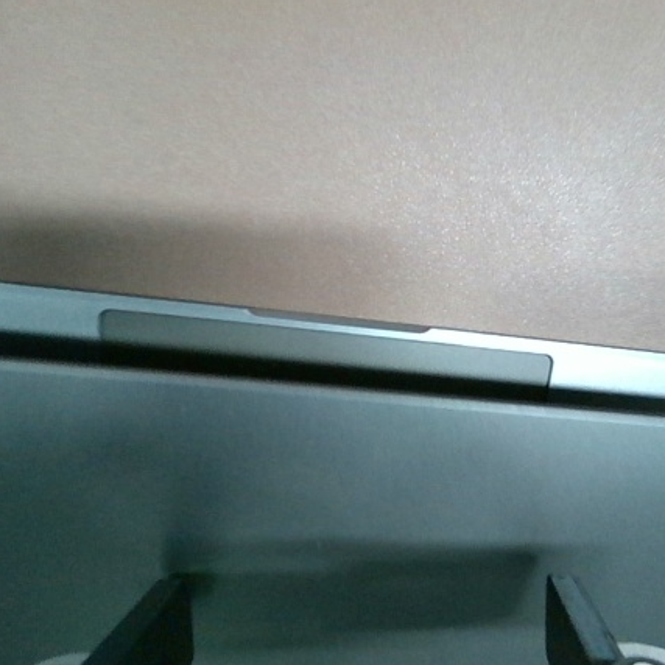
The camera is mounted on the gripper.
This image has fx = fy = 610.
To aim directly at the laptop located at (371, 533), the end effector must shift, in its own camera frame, up.
